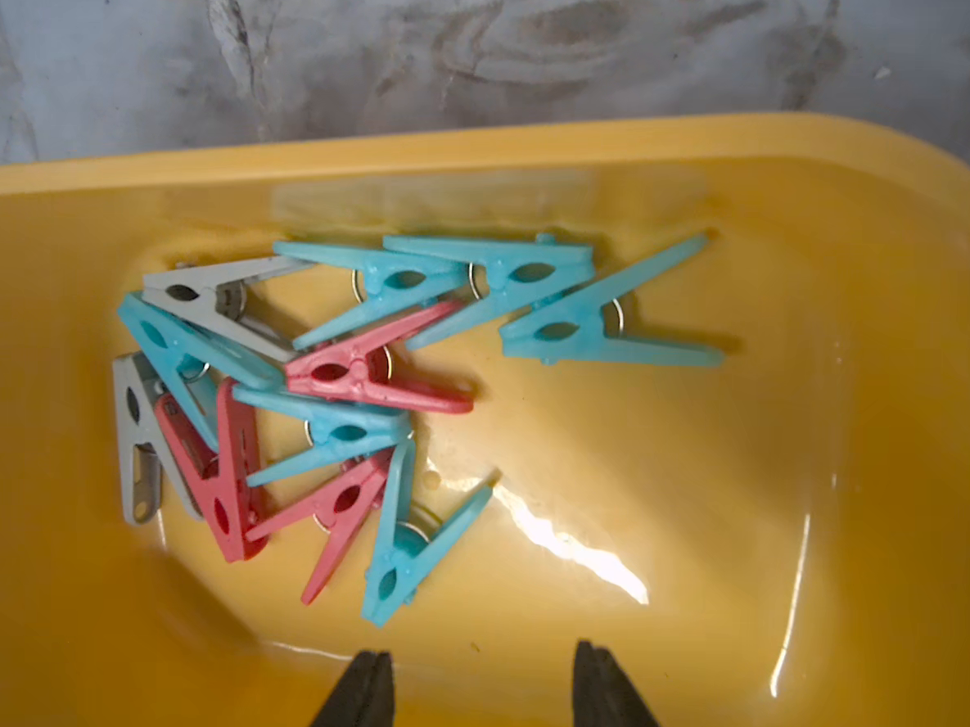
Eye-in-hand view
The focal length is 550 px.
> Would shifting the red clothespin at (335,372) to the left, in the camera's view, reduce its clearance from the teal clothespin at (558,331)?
No
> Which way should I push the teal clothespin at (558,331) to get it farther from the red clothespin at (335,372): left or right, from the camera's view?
Right
